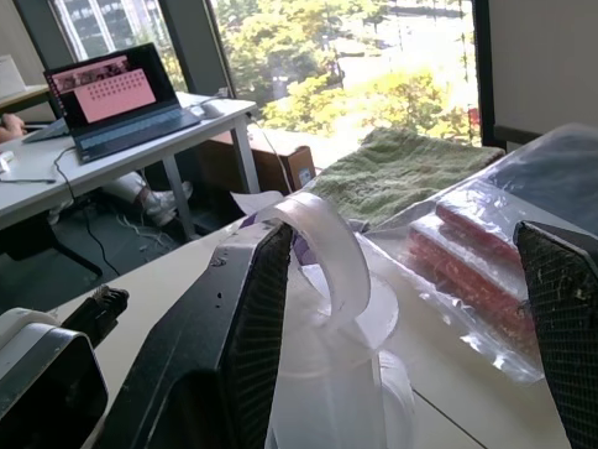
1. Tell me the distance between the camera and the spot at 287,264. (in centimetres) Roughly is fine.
9 centimetres.
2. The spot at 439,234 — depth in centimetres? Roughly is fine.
49 centimetres.
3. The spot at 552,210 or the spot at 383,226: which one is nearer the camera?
Pretty sure it's the spot at 552,210.
